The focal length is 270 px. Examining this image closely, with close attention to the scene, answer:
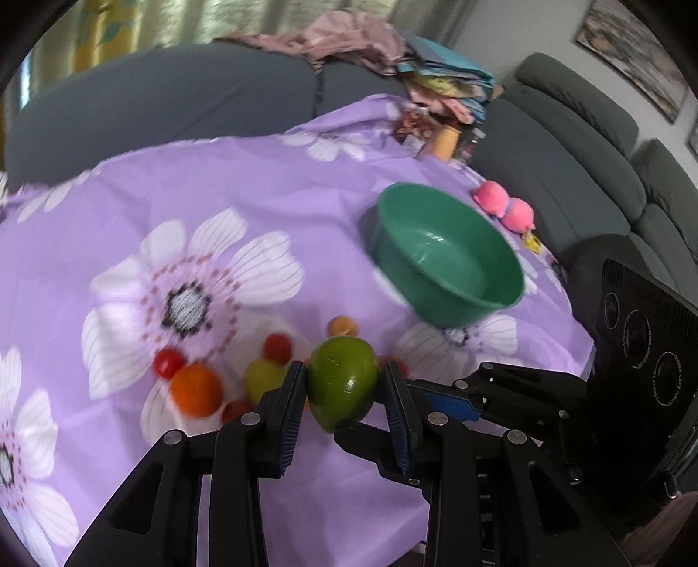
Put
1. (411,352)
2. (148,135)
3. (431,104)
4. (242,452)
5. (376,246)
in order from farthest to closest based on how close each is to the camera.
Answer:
(431,104) → (148,135) → (376,246) → (411,352) → (242,452)

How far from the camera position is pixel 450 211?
35.6cm

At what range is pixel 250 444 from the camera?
6.8cm

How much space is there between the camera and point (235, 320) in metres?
0.22

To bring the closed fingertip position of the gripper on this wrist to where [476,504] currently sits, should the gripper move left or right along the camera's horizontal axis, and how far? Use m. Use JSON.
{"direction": "right", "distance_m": 0.030}

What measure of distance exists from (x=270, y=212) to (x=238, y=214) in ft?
0.15

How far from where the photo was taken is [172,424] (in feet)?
0.51

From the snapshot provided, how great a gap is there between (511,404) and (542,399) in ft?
0.08

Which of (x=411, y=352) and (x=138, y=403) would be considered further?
(x=411, y=352)

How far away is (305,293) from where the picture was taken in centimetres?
25.7

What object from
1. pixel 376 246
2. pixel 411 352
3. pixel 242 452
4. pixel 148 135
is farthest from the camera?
pixel 148 135

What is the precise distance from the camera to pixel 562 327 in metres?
0.43

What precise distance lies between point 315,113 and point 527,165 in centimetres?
62.8

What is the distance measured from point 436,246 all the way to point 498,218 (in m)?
0.37

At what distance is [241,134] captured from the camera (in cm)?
45.4

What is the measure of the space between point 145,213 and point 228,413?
265 millimetres

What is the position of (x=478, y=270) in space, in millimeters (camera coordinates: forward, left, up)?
(361, -193, 43)

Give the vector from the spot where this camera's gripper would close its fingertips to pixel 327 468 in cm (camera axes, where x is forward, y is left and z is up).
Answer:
(4.4, 1.5, -9.2)

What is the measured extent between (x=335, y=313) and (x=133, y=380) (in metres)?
0.19

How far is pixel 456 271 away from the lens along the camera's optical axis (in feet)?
1.19

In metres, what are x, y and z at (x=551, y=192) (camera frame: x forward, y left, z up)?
(0.581, -0.602, 0.316)

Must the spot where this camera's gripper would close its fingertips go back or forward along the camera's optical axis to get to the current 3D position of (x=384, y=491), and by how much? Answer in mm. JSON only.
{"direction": "forward", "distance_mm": 32}

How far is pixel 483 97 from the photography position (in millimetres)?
641

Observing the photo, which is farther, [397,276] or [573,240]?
[573,240]

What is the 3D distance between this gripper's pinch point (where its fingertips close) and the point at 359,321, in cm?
12.7

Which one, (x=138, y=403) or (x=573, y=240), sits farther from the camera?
(x=573, y=240)

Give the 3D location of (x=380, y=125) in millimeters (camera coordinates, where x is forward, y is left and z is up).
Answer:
(590, -86, 453)
